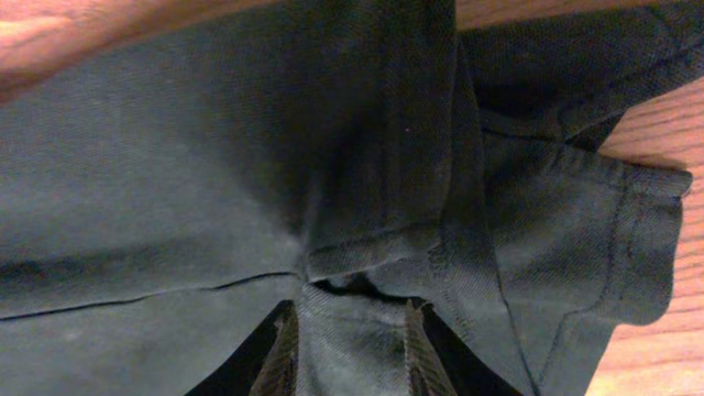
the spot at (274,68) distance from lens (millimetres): 117
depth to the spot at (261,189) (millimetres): 132
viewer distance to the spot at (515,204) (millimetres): 125
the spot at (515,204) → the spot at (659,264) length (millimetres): 56
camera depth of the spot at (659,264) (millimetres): 125
